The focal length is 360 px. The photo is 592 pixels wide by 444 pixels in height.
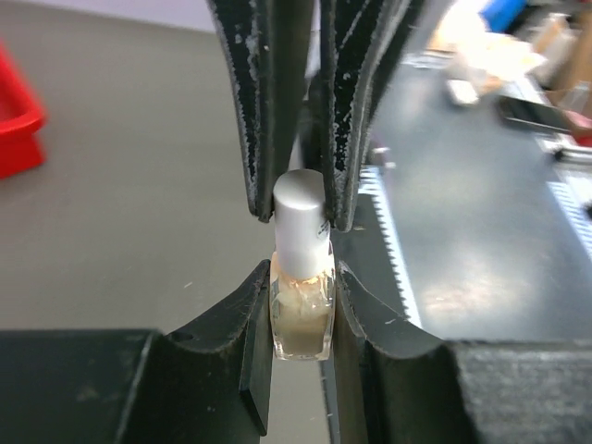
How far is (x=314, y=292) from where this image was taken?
0.109 m

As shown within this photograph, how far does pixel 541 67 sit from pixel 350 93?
3185mm

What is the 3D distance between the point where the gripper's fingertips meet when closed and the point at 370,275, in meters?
0.308

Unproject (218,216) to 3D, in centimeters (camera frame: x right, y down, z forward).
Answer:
(-9.9, -0.7, 43.5)

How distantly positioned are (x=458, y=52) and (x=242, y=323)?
30.48 inches

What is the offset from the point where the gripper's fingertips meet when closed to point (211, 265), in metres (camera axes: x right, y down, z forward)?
(-0.100, 0.029, 0.252)

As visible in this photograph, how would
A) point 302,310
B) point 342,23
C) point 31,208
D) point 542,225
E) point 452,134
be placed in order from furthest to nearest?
point 452,134, point 542,225, point 31,208, point 302,310, point 342,23

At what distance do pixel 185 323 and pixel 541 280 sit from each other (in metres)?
0.483

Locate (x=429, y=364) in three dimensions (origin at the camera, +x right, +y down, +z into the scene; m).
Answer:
(0.014, 0.015, 0.038)

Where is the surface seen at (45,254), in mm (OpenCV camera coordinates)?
(-258, 33, 362)

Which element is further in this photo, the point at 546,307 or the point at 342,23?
the point at 546,307

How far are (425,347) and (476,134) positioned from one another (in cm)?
68.3

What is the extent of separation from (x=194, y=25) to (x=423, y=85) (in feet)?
1.415

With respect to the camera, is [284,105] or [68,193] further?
[68,193]

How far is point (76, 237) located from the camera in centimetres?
37.9

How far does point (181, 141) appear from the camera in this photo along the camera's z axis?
1.572 ft

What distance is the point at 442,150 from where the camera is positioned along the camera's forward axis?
60.5 cm

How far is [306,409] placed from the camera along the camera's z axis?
1.151 ft

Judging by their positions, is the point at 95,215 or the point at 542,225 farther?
the point at 542,225

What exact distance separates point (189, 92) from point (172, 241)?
0.248m

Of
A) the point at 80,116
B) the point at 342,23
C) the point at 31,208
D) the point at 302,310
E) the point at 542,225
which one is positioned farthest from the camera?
the point at 542,225

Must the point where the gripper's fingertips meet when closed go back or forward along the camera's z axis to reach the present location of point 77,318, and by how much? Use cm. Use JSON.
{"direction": "forward", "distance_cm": 19.0}

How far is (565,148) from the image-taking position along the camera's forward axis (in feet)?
2.148

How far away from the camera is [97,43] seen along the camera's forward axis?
0.535 metres

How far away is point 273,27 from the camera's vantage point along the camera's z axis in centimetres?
6.4

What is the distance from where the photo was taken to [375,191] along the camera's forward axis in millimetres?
518

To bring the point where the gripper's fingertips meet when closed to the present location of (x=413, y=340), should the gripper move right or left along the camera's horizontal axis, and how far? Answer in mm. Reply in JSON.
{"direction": "right", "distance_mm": 22}
